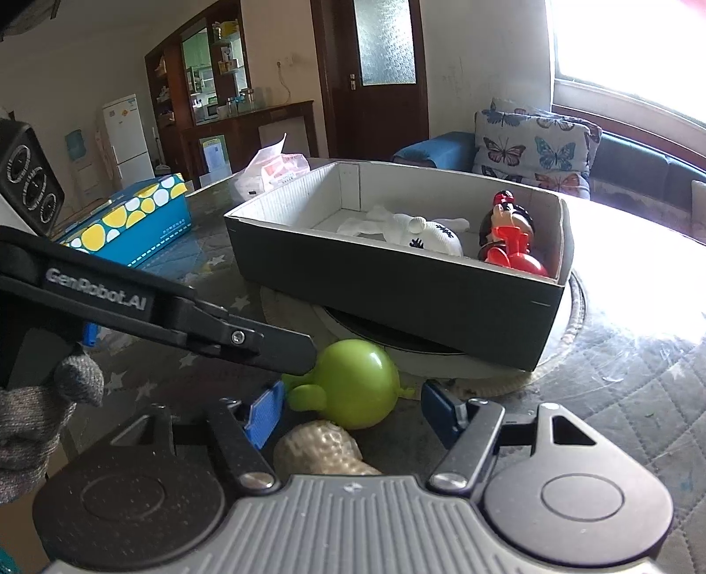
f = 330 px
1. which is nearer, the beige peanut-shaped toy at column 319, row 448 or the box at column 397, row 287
The beige peanut-shaped toy
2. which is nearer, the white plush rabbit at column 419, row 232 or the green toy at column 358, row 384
The green toy
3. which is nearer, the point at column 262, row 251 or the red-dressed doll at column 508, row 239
The red-dressed doll at column 508, row 239
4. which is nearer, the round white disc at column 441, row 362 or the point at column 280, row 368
The point at column 280, row 368
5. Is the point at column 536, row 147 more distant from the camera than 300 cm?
No
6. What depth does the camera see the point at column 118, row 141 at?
289.4 cm
